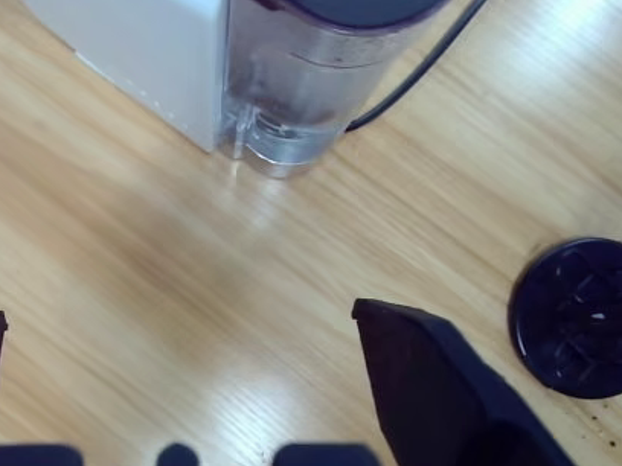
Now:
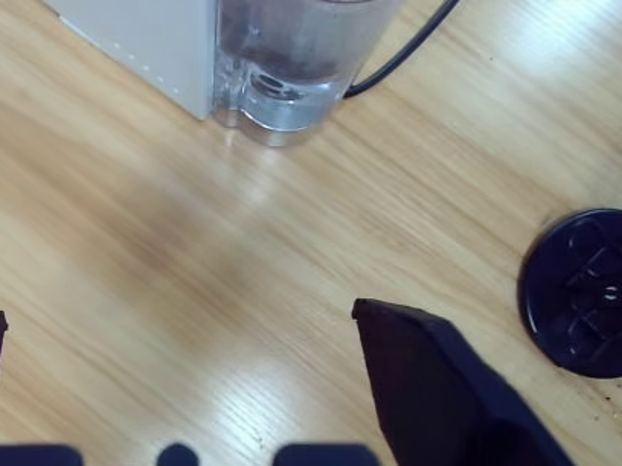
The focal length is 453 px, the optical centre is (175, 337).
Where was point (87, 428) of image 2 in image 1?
[94, 438]
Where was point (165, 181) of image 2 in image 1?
[173, 209]
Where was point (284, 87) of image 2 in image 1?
[286, 129]
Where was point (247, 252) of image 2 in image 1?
[251, 276]
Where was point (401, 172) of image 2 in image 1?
[397, 202]
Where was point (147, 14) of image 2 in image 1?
[159, 61]
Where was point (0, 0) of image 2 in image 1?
[19, 36]
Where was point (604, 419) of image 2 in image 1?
[591, 437]
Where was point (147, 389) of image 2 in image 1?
[155, 405]
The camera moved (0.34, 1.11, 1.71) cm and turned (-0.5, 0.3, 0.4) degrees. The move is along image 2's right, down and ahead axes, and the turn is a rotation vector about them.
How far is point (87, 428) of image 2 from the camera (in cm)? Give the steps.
In image 1: (94, 438)
Lens distortion: small
Without the rotation = (94, 438) rotated by (0.5, -0.3, -0.4) degrees = (92, 435)
Disparity in y = 435 - 428 = 7 px, too small to triangulate
Depth by eye ≈ 31.9 cm
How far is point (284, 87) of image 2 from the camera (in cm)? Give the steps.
In image 1: (286, 129)
Lens distortion: small
Without the rotation = (286, 129) rotated by (0.5, -0.3, -0.4) degrees = (282, 124)
Disparity in y = 124 - 87 = 37 px
Pixels from centre = 124 - 337 = -213 px
Depth = (focal length * move down - pixels from centre * move ahead) / disparity = (453 * 1.11 - (-213) * 1.71) / 37 = (502.83 - (-364.23)) / 37 = 867.06 / 37 = 23.4 cm
